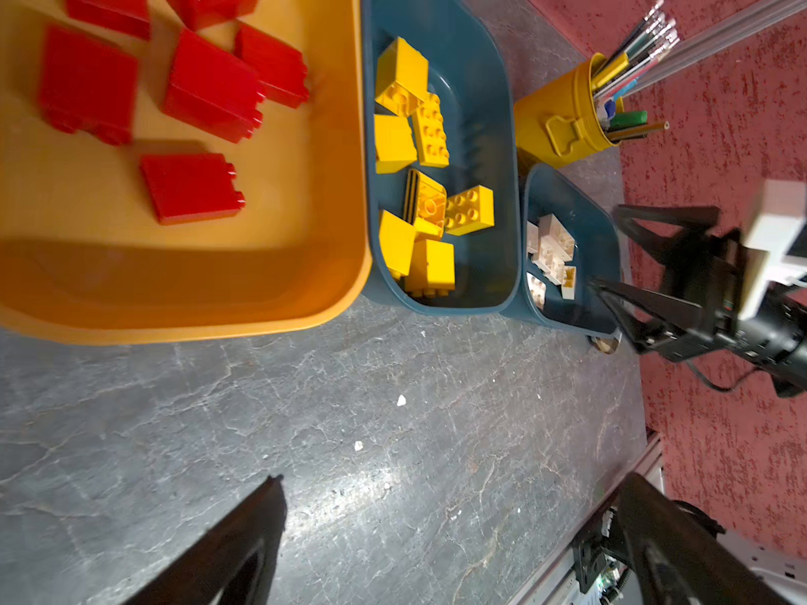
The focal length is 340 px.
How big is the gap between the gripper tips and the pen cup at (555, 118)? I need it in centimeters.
Roughly 37.7 centimeters.
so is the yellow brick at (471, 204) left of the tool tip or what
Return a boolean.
false
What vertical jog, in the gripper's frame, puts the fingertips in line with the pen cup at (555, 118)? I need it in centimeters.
8.7 centimeters up.
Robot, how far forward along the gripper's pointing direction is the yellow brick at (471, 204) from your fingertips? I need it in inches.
10.3 inches forward.
